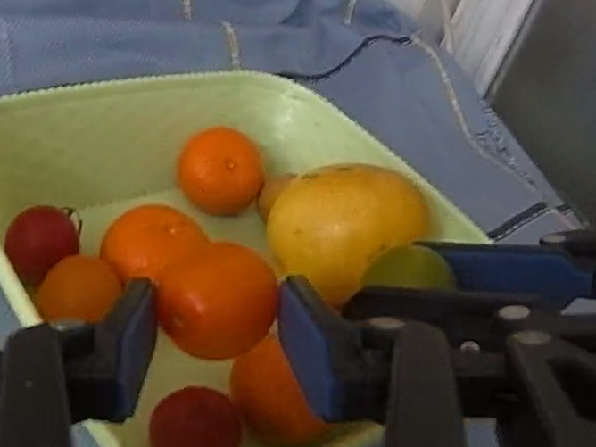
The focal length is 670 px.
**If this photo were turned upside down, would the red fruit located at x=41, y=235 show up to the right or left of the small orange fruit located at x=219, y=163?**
right

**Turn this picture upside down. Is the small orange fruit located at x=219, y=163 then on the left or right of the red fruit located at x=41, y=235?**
left

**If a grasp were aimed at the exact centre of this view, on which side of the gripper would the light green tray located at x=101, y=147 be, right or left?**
left

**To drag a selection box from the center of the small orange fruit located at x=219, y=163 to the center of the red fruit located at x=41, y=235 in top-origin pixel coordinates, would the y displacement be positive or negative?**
positive

